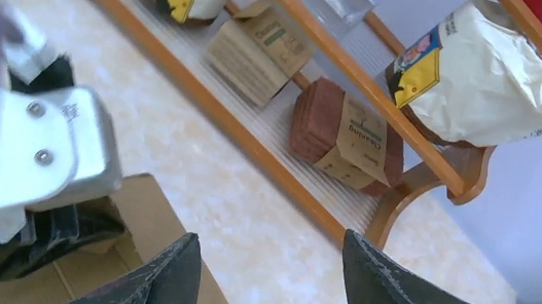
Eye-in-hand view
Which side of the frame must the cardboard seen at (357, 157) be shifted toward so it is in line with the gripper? left
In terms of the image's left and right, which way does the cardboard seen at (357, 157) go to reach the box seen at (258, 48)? left
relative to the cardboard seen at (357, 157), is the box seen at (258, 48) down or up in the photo up
